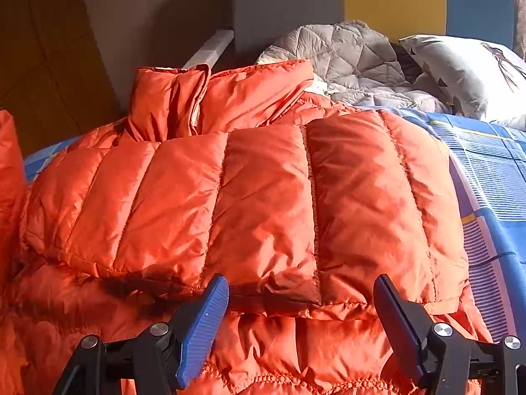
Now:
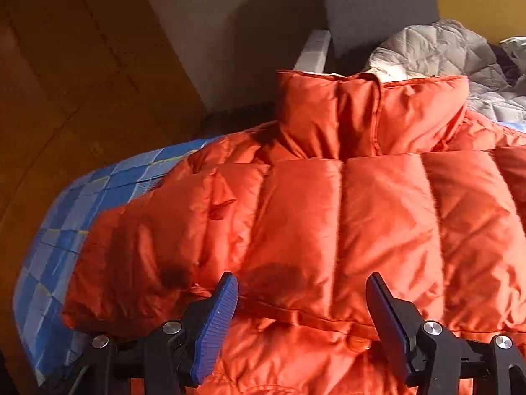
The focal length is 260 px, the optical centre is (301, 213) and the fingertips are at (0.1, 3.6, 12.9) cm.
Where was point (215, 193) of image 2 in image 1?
[58, 170]
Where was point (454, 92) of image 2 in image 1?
[287, 75]
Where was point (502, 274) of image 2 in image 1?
[265, 234]
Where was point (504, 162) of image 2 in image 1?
[313, 132]
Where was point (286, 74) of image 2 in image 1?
[141, 71]
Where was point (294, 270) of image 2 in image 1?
[96, 229]
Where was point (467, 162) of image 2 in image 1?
[267, 133]
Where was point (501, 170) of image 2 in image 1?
[307, 139]
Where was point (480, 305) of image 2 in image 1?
[236, 265]
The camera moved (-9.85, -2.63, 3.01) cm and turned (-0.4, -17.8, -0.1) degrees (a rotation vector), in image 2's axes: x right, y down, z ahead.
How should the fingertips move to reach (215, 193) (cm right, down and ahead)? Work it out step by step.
Same point in image 1: (58, 170)
Lens distortion: too large to triangulate
Depth by eye: about 18.1 cm
Right of the camera: about -6.3 cm
Down from the camera: about -1.5 cm
Offset = (right, down, depth) - fingertips = (-6.3, -1.5, 18.1) - (0.1, 3.6, 12.9) = (-6.4, -5.1, 5.2) cm
Would the fingertips close on that exact spot? no
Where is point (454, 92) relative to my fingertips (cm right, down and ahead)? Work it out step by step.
Same point in image 1: (287, 75)
Lens distortion: too large to triangulate
Depth by eye: about 22.0 cm
Right of the camera: about 16.3 cm
Down from the camera: about -13.0 cm
Offset = (right, down, depth) - fingertips = (16.3, -13.0, 22.0) - (0.1, 3.6, 12.9) = (16.2, -16.6, 9.1) cm
Would the fingertips close on that exact spot? no
